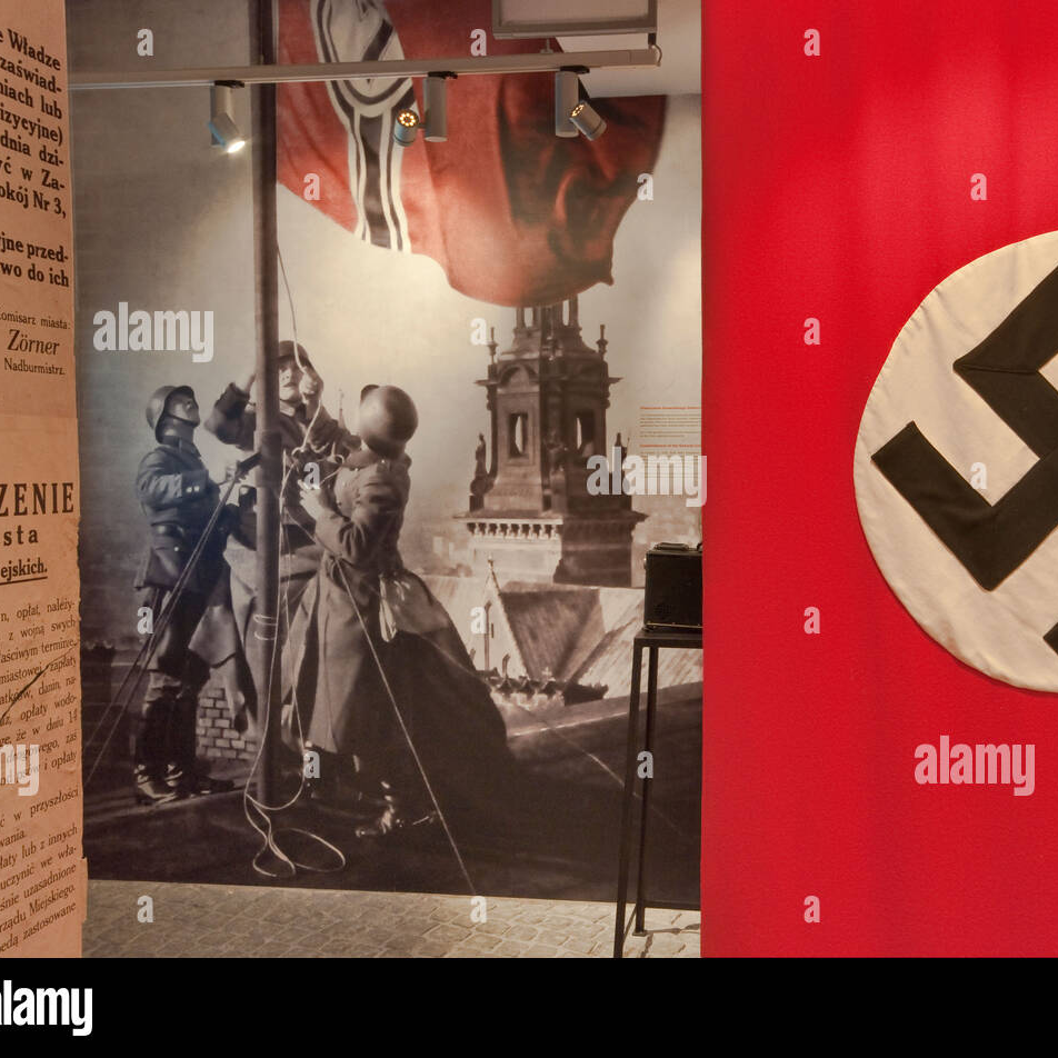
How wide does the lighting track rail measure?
0.03 metres
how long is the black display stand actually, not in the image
0.82 metres
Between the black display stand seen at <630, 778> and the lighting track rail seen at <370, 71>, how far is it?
1.91 metres
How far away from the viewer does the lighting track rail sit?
3.20 metres
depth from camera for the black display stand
2.92 metres
